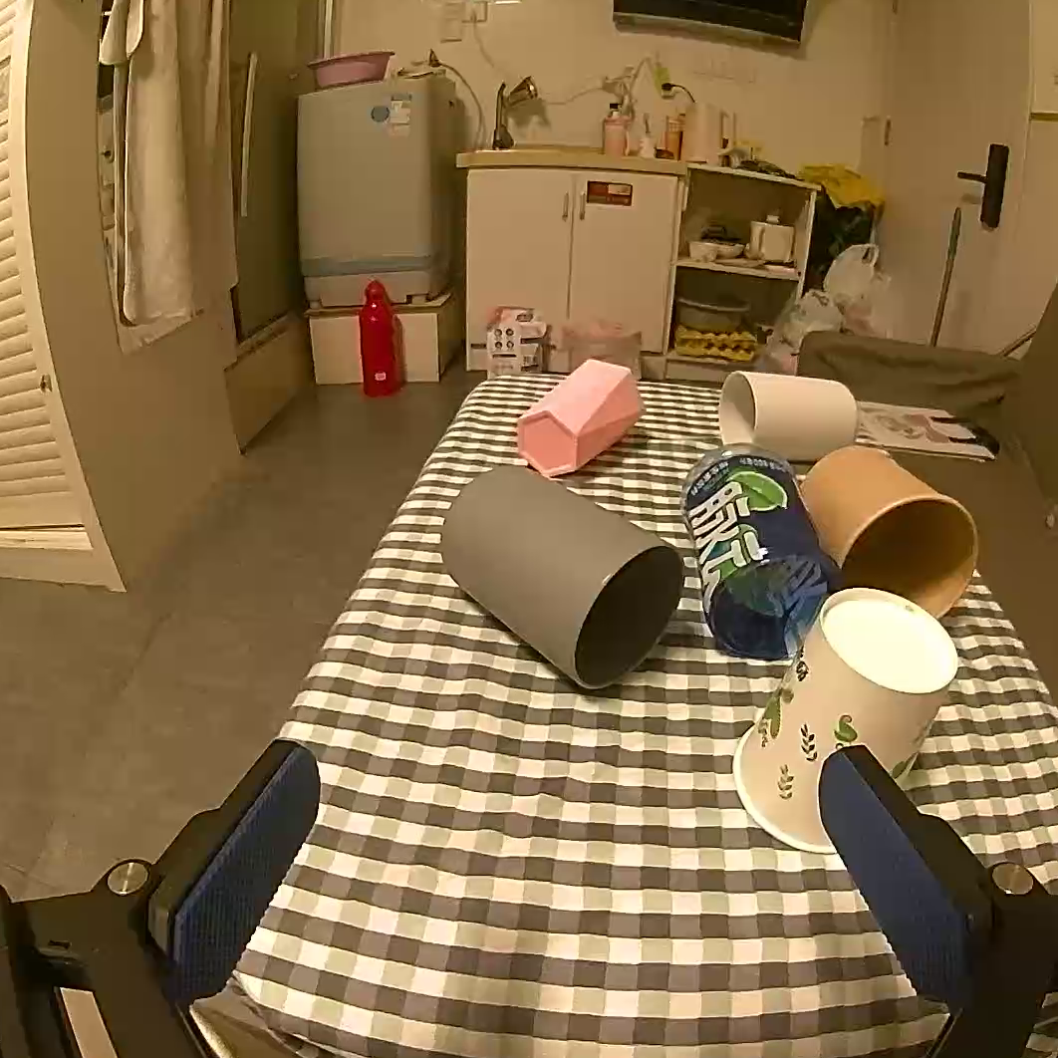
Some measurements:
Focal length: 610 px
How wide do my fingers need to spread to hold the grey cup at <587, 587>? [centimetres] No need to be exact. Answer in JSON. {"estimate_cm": 6}
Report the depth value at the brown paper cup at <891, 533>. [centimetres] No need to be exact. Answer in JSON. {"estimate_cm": 35}
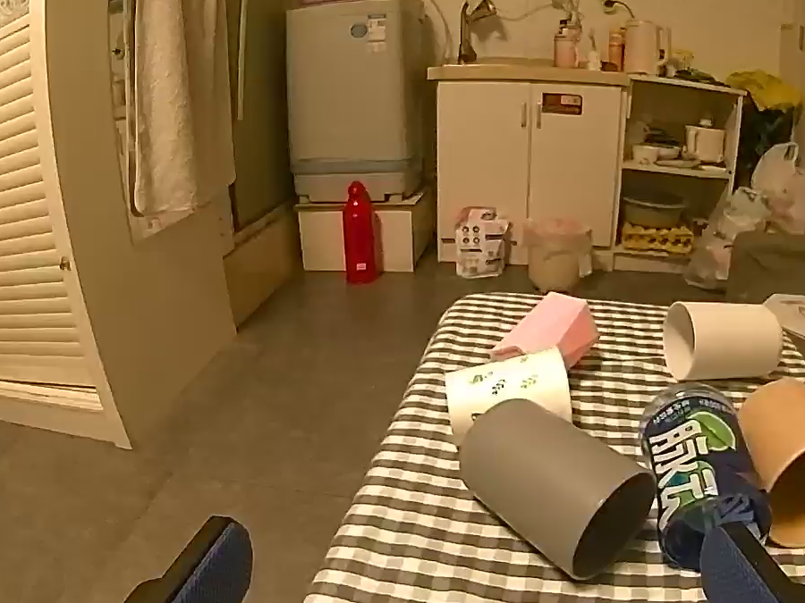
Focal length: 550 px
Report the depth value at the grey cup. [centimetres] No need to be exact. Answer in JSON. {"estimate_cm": 26}
